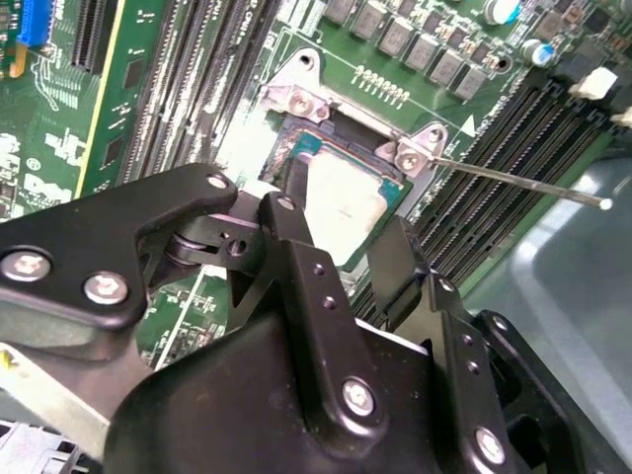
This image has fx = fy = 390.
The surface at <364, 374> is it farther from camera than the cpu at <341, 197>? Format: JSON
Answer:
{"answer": false}
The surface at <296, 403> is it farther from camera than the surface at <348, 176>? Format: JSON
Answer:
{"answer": false}
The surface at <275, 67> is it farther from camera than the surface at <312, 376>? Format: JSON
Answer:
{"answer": true}
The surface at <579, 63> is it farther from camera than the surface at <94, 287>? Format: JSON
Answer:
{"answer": true}
